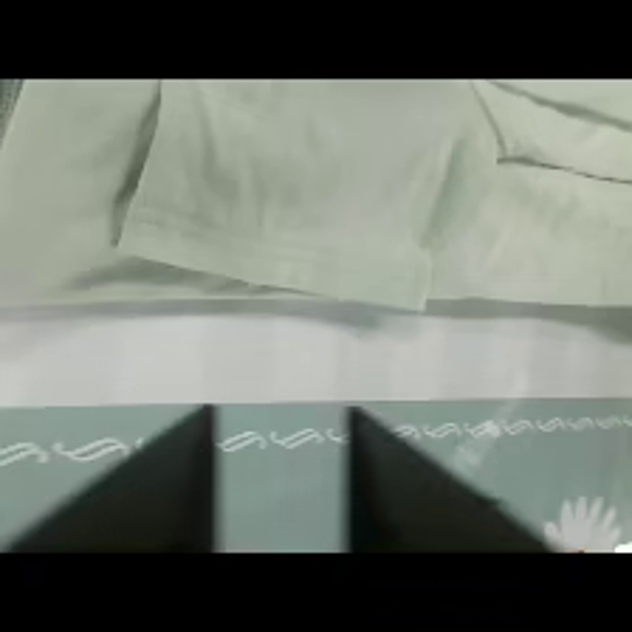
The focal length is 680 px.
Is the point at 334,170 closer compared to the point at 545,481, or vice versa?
the point at 334,170

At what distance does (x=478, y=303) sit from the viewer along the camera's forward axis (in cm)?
41.7

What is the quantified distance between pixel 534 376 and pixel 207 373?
0.797 feet

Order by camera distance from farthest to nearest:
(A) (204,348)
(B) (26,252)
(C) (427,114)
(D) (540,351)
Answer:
(D) (540,351), (C) (427,114), (A) (204,348), (B) (26,252)

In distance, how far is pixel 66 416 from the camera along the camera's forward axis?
0.283 metres

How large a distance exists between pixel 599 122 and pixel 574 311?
131 mm

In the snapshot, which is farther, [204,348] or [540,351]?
[540,351]

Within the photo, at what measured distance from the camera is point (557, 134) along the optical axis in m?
0.441

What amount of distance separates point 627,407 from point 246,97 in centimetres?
38.2

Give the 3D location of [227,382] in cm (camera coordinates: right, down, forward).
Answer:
(-3.2, 2.7, 32.5)

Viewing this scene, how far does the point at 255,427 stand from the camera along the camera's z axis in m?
0.336

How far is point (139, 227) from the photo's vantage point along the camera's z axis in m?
0.294

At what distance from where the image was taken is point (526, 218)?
0.434 metres

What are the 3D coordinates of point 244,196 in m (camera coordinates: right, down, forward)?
(-0.024, -0.062, 0.321)

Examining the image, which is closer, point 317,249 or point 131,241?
point 131,241

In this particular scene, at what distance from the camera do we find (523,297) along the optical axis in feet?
1.442

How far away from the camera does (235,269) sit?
32.2 cm

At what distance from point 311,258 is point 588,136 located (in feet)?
0.790

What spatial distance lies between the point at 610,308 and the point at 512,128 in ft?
0.544

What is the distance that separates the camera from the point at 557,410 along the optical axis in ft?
1.544

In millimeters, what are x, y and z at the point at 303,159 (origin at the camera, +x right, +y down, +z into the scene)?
(4, -83, 337)

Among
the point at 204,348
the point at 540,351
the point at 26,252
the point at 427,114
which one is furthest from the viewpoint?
the point at 540,351
